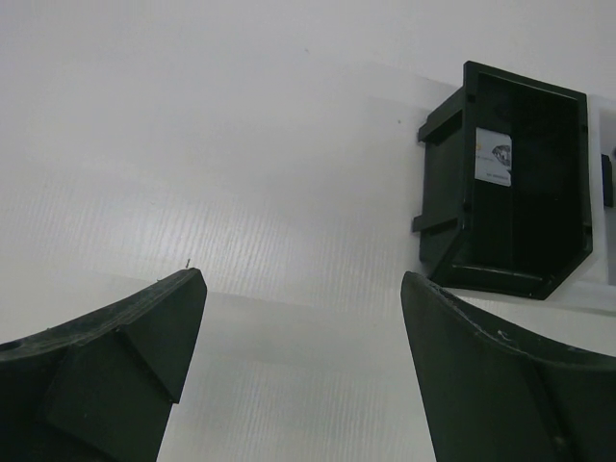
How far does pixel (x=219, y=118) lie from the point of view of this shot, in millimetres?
I'd say 325 millimetres.

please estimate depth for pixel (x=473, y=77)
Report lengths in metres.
Estimated at 0.294 metres.

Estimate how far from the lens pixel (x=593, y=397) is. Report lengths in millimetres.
It's about 47 millimetres away.

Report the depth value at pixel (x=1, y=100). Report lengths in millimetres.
Depth: 290 millimetres.

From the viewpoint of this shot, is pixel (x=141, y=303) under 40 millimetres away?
no

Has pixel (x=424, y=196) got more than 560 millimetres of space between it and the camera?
no

